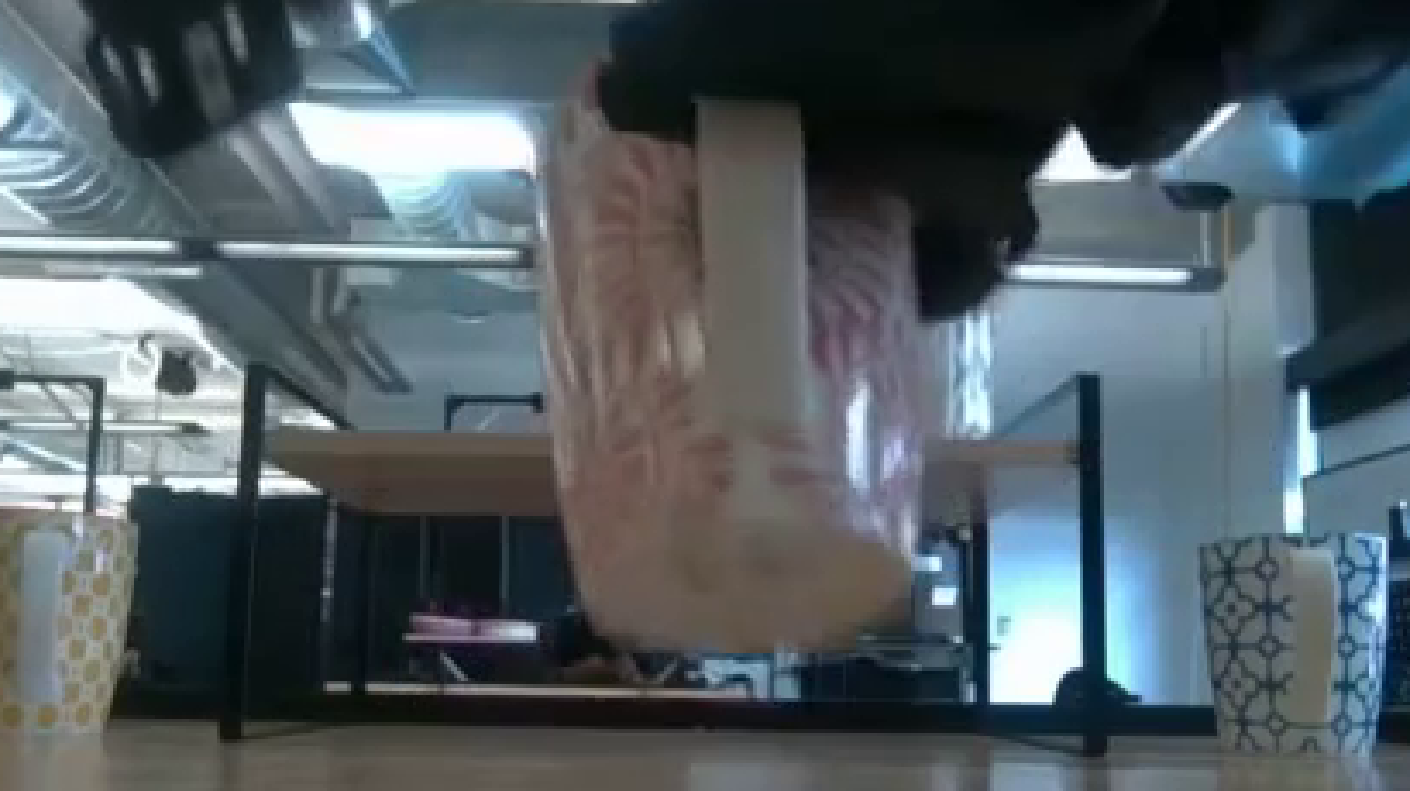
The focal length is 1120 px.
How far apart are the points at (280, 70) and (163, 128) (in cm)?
4.0
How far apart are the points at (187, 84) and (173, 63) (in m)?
0.006
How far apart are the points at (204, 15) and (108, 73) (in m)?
0.033
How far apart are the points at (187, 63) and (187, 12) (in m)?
0.034
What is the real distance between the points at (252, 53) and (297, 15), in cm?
2.5
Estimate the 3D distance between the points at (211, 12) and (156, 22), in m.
0.044
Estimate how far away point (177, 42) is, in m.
0.310
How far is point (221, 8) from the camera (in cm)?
32.1
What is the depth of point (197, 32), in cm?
30.7
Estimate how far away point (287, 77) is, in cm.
33.3
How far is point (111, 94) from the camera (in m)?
0.296
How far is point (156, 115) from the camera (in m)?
0.321
